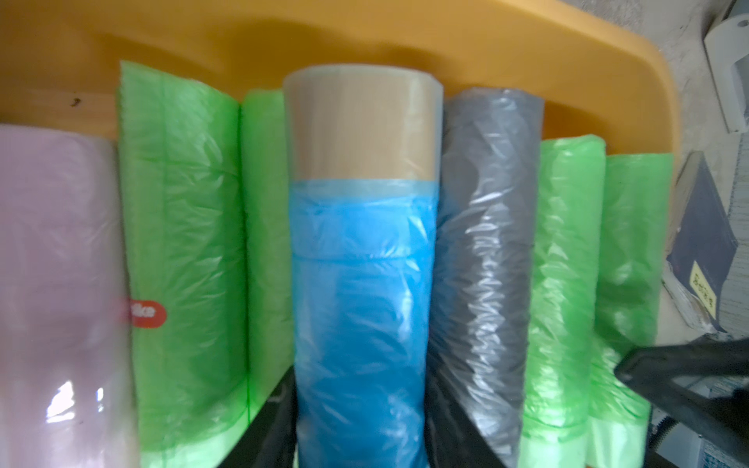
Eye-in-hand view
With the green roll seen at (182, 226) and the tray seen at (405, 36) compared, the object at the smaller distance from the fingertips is the green roll.
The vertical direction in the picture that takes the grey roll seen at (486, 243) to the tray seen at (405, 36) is up.
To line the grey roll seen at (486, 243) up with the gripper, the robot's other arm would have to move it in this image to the left.
